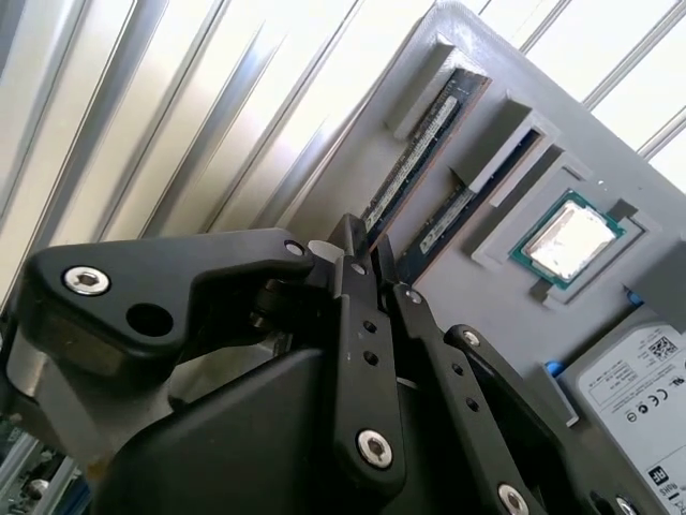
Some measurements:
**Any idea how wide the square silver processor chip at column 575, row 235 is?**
32 mm.

